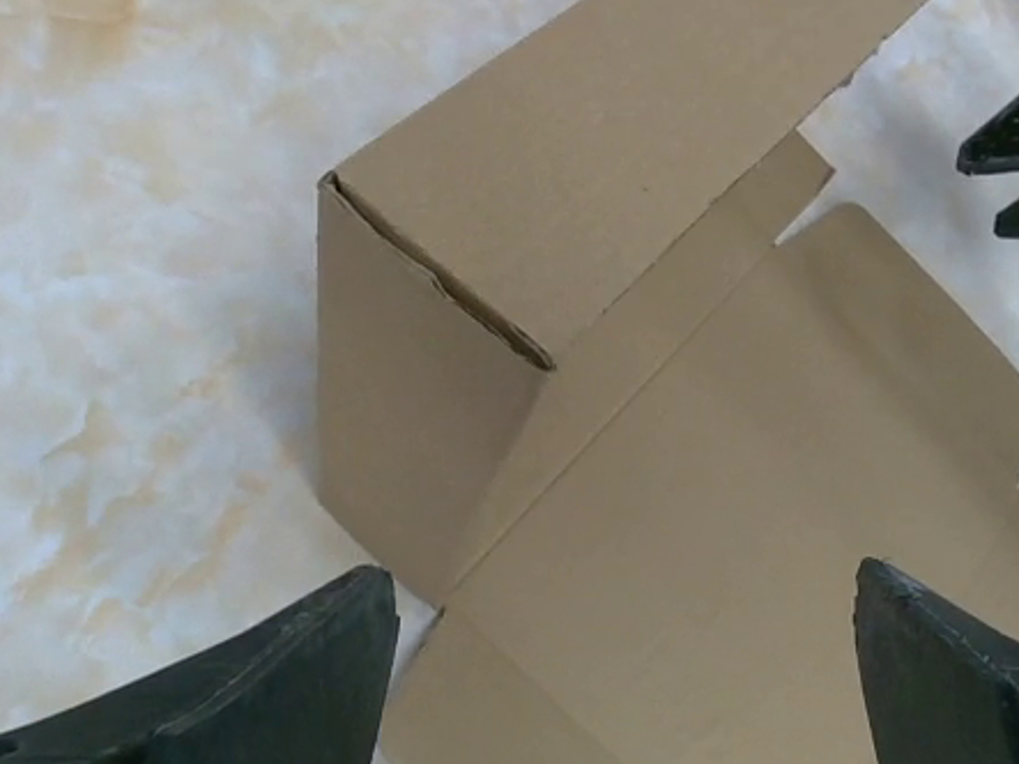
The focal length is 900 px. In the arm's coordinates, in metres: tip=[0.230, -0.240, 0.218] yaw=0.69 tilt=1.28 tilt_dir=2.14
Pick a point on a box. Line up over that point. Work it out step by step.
Box: at (502, 238)
Spot straight below the gripper: (419, 718)
Offset right in the picture ≈ -0.020 m (measured in the arm's xy plane; from this camera angle, the point appears right of the landing spot)
Offset up in the picture ≈ 0.073 m
Picture right, in the arm's axes = (cos(yaw), sin(yaw)) = (cos(0.69), sin(0.69)) = (0.771, 0.637)
Picture up, in the arm's axes = (-sin(yaw), cos(yaw)) = (-0.637, 0.771)
Move = offset right * picture right + offset up * picture up = -0.020 * (0.771, 0.637) + 0.073 * (-0.637, 0.771) = (-0.062, 0.044) m
Goal = tip + move = (0.230, -0.240) + (-0.062, 0.044) = (0.168, -0.196) m
Length of the move = sqrt((-0.062)^2 + 0.044^2) = 0.076 m
Lined up before moving (within 0.02 m)? 0.076 >= 0.02, so no
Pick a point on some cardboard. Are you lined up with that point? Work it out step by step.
Cardboard: at (631, 705)
Spot straight below the gripper: (419, 718)
Offset right in the picture ≈ 0.083 m
Offset up in the picture ≈ 0.009 m
Picture right, in the arm's axes = (cos(yaw), sin(yaw)) = (cos(0.69), sin(0.69)) = (0.771, 0.637)
Picture up, in the arm's axes = (-sin(yaw), cos(yaw)) = (-0.637, 0.771)
Move = offset right * picture right + offset up * picture up = 0.083 * (0.771, 0.637) + 0.009 * (-0.637, 0.771) = (0.058, 0.060) m
Goal = tip + move = (0.230, -0.240) + (0.058, 0.060) = (0.288, -0.180) m
Length of the move = sqrt(0.058^2 + 0.060^2) = 0.083 m
Lined up (within 0.02 m)? 0.083 >= 0.02, so no
